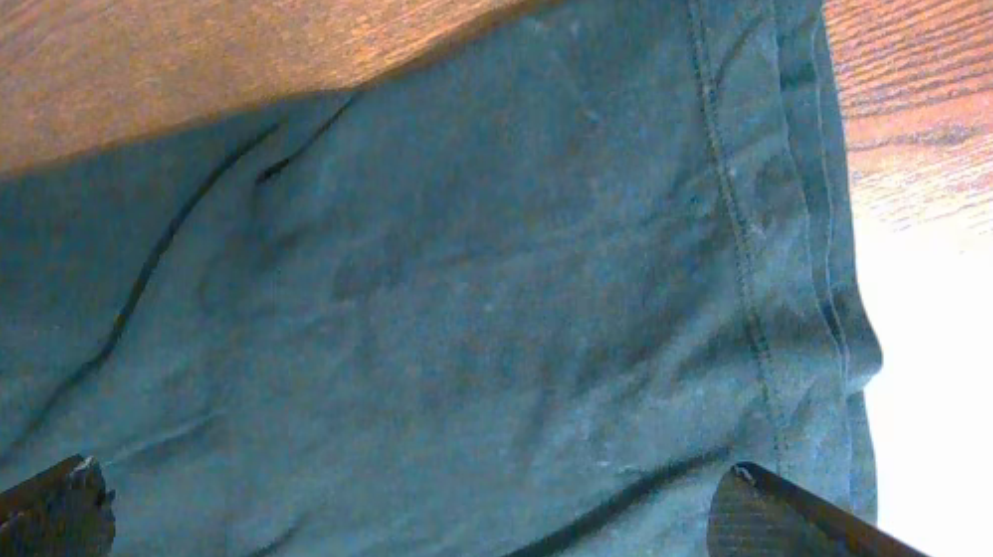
The fabric at (418, 317): how far in front of the fingers, along the direction the hand points in inches?
5.5 inches
